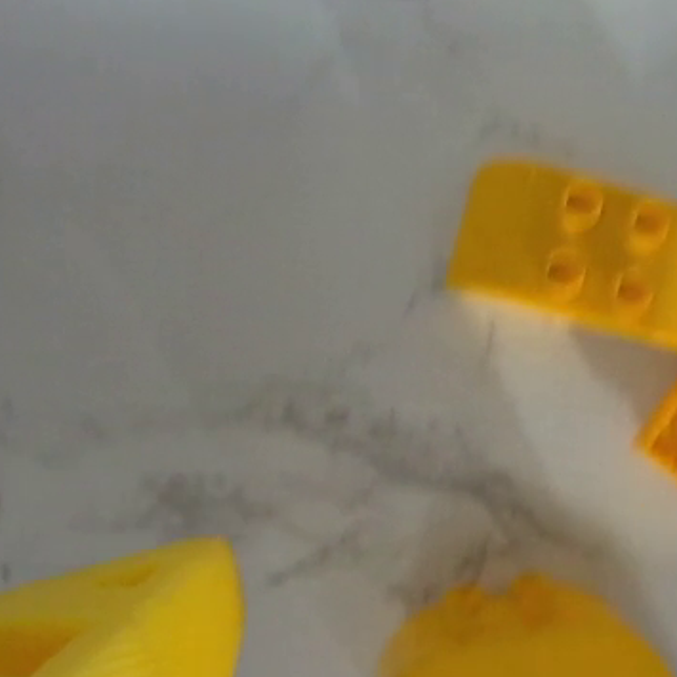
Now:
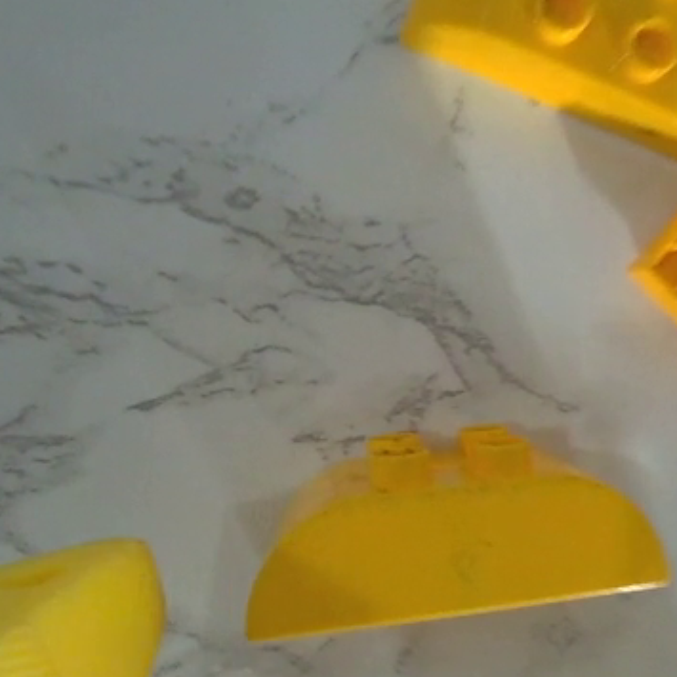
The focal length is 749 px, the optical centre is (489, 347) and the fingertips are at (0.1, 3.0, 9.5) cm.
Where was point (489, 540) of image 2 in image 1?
[536, 676]
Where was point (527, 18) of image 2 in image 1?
[538, 278]
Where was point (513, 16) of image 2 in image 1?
[528, 277]
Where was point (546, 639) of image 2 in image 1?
out of view
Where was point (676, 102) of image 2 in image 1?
[655, 322]
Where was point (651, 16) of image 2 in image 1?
[630, 266]
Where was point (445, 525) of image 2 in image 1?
[504, 666]
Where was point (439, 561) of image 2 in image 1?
out of view
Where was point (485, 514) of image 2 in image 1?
[532, 657]
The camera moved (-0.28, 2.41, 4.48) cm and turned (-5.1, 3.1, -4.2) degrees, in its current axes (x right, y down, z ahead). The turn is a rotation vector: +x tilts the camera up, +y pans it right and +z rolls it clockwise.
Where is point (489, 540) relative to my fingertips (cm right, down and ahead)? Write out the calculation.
In image 1: (536, 676)
Lens distortion: too large to triangulate
Estimated depth ≈ 11.0 cm
Right of the camera = (x - centre x) · depth / focal length = (489 - 489) · 11.0 / 749 = 0.0 cm
Down from the camera = (y - centre y) · depth / focal length = (540 - 347) · 11.0 / 749 = 2.8 cm
From the fingertips = (right, down, depth) - fingertips = (0.0, 2.8, 11.0) - (0.1, 3.0, 9.5) = (-0.1, -0.2, 1.5) cm
Between the fingers? maybe
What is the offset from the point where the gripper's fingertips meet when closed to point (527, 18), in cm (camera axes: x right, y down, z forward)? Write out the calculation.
In image 1: (538, 278)
Lens distortion: small
With the camera's turn undone = (538, 278) rotated by (5.1, -3.1, 4.2) degrees = (505, 213)
Shift in y = 213 - 18 = 195 px
Pixels from centre = 213 - 347 = -134 px
Depth = (focal length · move down - pixels from centre · move ahead) / shift = (749 · 2.41 - (-134) · 4.48) / 195 = (1805.09 - (-600.32)) / 195 = 2405.41 / 195 = 12.3 cm
Right of the camera = (x - centre x) · depth / focal length = (527 - 489) · 12.3 / 749 = 0.6 cm
Down from the camera = (y - centre y) · depth / focal length = (18 - 347) · 12.3 / 749 = -5.4 cm
From the fingertips = (right, down, depth) - fingertips = (0.6, -5.4, 12.3) - (0.1, 3.0, 9.5) = (0.5, -8.4, 2.8) cm
Between the fingers? no
